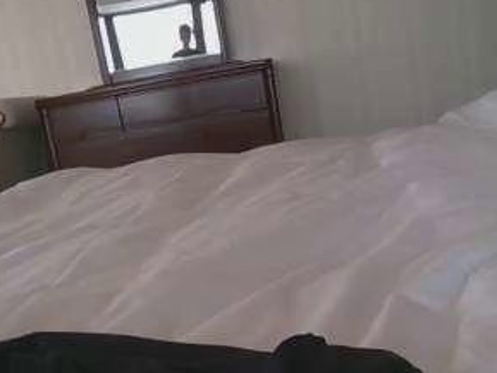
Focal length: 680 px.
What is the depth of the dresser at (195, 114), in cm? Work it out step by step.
Real size ≈ 114.2 cm
Opposite edges: (48, 141), (278, 99)
Apparent size = √((278 − 48)² + (141 − 99)²) = 234 px
Depth = focal length × real size / apparent size = 680 × 114.2 / 234 = 331.9 cm
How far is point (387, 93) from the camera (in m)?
3.577
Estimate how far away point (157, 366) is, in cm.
37.9
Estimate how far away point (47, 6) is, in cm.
358.6
